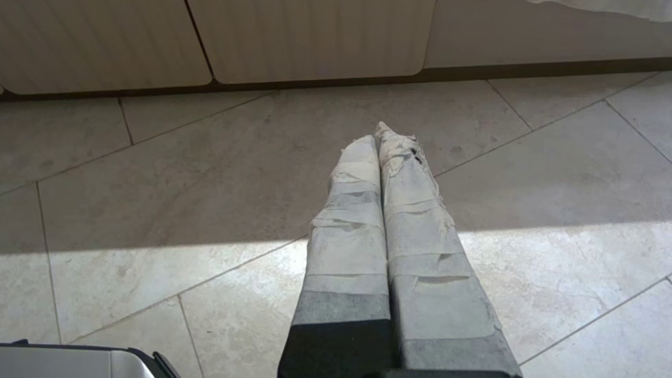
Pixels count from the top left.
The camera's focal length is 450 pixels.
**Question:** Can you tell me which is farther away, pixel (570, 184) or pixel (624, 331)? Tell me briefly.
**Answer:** Of the pair pixel (570, 184) and pixel (624, 331), the one farther out is pixel (570, 184).

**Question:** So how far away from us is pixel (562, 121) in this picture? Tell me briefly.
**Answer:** Relative to the camera, pixel (562, 121) sits at a depth of 904 millimeters.

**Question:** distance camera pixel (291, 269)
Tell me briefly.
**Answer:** Pixel (291, 269) appears at a camera distance of 760 millimeters.

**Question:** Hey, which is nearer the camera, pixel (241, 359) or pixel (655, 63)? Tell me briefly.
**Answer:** For pixel (241, 359) versus pixel (655, 63), closer to the camera is pixel (241, 359).

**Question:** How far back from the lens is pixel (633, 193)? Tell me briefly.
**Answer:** The camera is separated from pixel (633, 193) by 818 millimeters.

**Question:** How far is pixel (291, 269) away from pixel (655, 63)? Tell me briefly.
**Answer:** Measured in 3D, the distance from pixel (291, 269) to pixel (655, 63) is 889 millimeters.

